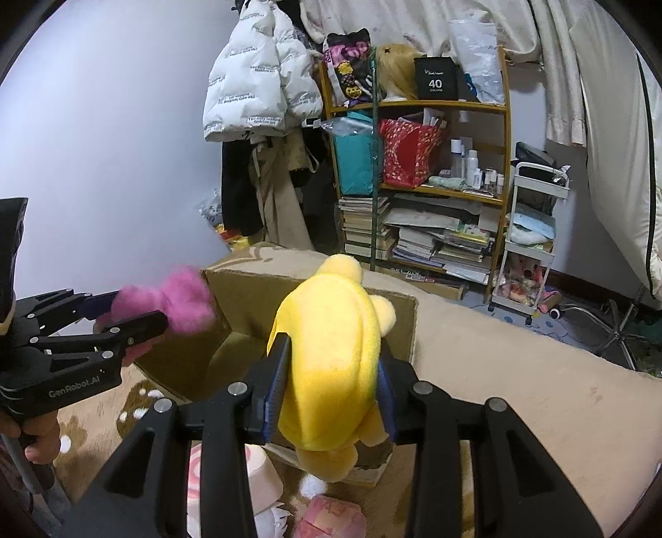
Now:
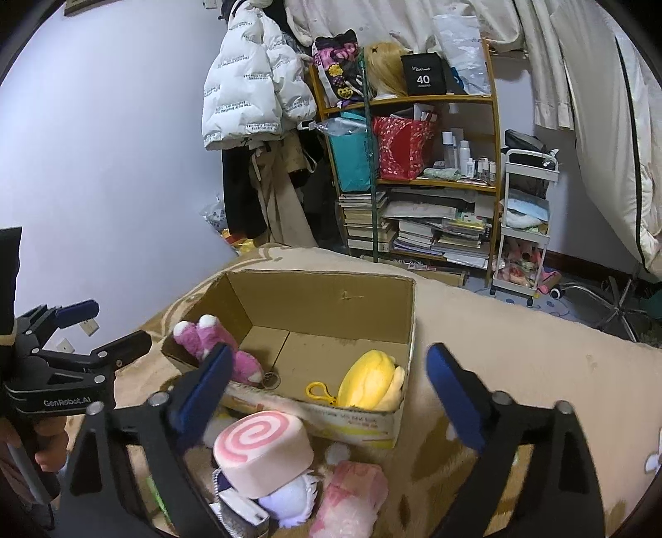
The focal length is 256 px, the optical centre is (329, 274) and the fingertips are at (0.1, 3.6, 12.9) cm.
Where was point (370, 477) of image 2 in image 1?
[347, 518]
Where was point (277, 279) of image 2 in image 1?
[259, 283]
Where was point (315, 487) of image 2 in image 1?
[285, 521]
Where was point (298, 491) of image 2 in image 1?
[266, 526]
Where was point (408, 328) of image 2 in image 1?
[407, 351]
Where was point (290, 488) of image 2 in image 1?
[258, 522]
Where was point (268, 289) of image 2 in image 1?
[248, 294]
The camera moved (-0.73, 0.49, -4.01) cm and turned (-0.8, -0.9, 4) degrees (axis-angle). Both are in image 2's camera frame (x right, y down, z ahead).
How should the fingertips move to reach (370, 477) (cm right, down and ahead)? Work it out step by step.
Match in image 1: (347, 518)
Lens distortion: too large to triangulate
Depth ~ 17.3 cm
Right of the camera ~ 3.7 cm
Down from the camera ~ 18.1 cm
Offset = (right, down, depth) - fingertips = (3.7, 18.1, 17.3) - (0.1, 3.6, 12.9) = (3.6, 14.5, 4.4) cm
If I closed now, would that point be between the fingertips? no
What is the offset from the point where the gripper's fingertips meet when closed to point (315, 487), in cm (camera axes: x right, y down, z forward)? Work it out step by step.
Match in image 1: (285, 521)
Lens distortion: too large to triangulate
Depth ~ 17.6 cm
Right of the camera ~ -1.3 cm
Down from the camera ~ 19.7 cm
Offset = (right, down, depth) - fingertips = (-1.3, 19.7, 17.6) - (0.1, 3.6, 12.9) = (-1.4, 16.1, 4.7) cm
If I closed now, would that point be between the fingertips? no
